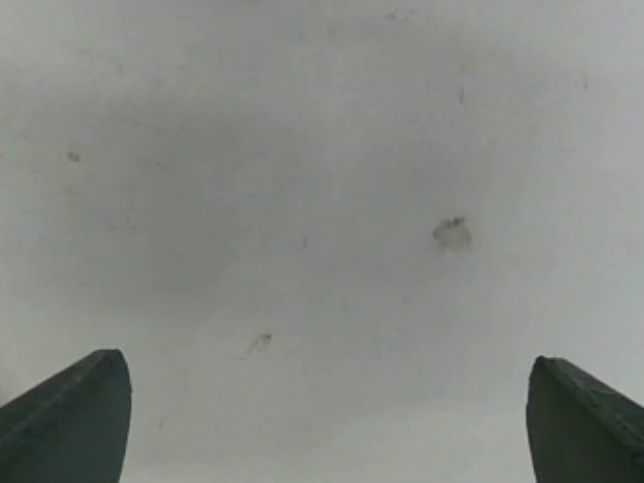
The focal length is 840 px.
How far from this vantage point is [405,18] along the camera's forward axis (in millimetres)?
178

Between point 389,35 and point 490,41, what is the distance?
0.02 meters

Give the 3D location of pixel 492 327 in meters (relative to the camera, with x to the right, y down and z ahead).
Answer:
(0.046, 0.023, 0.225)

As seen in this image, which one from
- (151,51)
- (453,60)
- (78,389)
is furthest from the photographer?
(453,60)

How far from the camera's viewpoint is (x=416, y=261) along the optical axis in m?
0.21

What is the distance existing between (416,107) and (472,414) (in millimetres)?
96

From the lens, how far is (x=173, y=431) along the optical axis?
207mm

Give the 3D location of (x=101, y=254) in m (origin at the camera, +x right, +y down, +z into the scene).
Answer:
(-0.047, 0.003, 0.180)

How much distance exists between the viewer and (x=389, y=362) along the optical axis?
0.22 meters

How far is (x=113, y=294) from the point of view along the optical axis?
0.19 m

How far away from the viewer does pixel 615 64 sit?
0.657ft

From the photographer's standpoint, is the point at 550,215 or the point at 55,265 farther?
the point at 550,215

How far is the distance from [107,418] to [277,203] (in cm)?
7.0

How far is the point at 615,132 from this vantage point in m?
0.21

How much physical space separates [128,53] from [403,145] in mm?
64

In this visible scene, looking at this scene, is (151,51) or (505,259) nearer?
(151,51)

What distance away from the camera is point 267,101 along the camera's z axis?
177 mm

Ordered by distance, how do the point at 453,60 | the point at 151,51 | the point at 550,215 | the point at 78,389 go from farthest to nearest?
the point at 550,215 → the point at 453,60 → the point at 151,51 → the point at 78,389

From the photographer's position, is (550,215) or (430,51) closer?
(430,51)

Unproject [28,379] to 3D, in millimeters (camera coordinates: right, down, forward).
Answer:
(-65, 31, 188)

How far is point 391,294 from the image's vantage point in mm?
210

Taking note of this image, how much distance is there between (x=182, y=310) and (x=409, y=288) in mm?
57
